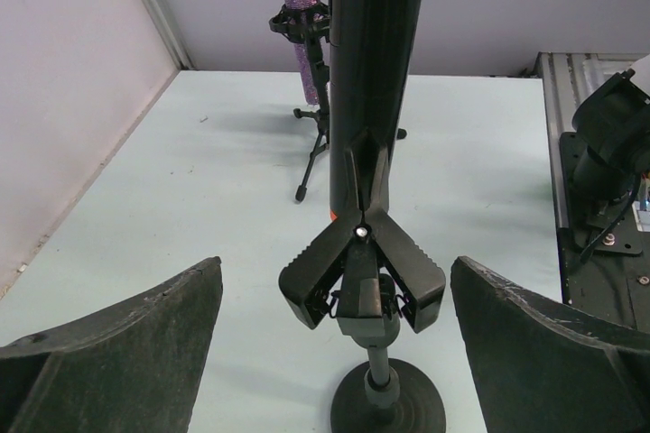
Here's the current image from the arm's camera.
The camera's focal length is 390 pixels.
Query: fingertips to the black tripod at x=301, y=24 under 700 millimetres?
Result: yes
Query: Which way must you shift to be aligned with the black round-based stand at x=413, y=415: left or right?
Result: right
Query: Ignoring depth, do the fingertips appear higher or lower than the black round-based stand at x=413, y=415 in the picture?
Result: higher
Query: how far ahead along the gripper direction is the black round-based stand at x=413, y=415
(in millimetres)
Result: 11
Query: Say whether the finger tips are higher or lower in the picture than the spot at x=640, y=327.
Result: higher
